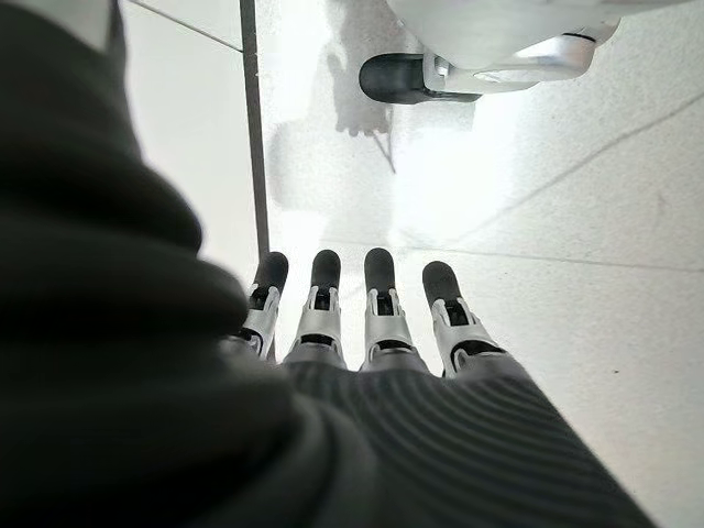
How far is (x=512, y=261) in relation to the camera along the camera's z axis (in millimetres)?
527

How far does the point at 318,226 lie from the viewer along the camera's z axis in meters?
0.569

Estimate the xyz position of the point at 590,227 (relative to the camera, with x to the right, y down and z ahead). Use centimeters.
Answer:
(40.4, -6.0, 48.8)

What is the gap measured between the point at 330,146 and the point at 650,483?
860 millimetres

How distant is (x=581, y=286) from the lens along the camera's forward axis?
20.21 inches

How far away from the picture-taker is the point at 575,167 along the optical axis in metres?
0.471

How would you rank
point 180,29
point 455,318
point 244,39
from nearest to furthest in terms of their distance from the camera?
1. point 455,318
2. point 180,29
3. point 244,39

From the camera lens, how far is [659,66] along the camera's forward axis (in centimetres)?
41.5

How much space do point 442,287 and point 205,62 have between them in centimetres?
39.1

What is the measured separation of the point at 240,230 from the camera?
1.585ft

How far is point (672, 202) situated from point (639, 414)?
0.364 meters

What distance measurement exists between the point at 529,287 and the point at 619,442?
0.347 meters

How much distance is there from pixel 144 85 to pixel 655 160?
648 mm

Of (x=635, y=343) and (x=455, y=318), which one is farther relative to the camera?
(x=635, y=343)

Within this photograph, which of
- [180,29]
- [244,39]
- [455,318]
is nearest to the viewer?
[455,318]

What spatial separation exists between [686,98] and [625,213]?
0.168 metres

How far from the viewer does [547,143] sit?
470 millimetres

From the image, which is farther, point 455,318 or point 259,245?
point 259,245

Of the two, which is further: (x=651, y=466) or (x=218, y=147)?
(x=651, y=466)

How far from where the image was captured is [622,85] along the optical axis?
0.430 m

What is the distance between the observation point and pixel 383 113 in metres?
0.497

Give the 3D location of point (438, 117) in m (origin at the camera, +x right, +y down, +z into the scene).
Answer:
(0.173, -0.225, 0.487)

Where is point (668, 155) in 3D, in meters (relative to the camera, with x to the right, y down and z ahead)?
(0.485, -0.156, 0.443)
